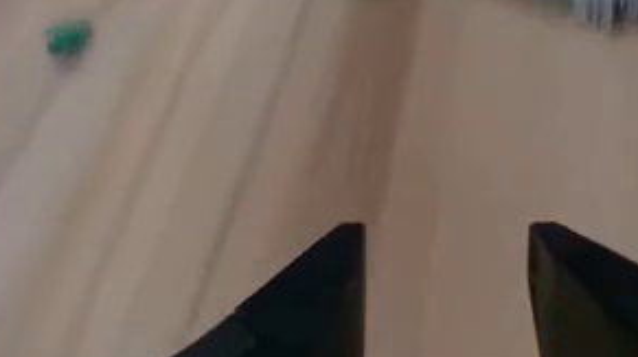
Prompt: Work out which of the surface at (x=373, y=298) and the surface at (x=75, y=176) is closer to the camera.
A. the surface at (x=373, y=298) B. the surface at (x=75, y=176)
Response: A

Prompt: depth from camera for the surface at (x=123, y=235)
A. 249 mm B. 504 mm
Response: A

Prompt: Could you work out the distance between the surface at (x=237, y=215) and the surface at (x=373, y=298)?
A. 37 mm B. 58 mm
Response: B

